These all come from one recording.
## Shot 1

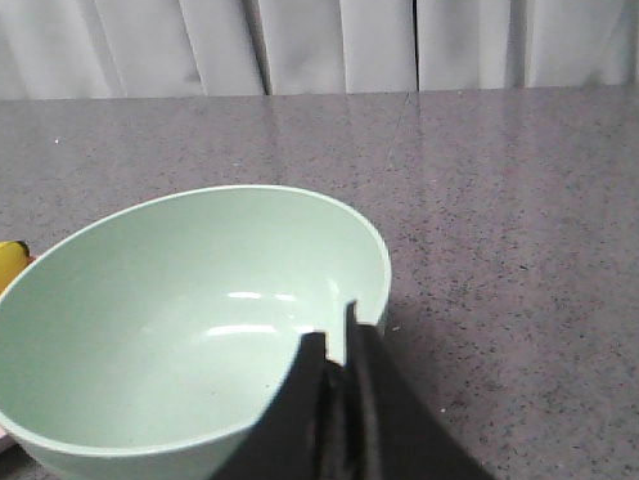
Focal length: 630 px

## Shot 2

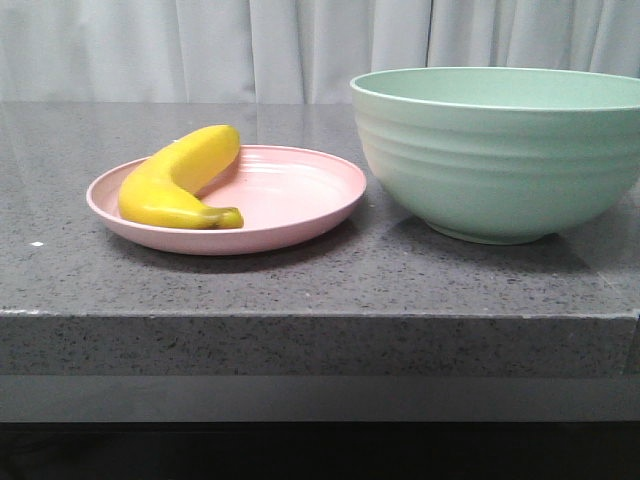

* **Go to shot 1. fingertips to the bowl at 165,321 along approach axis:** 10 inches
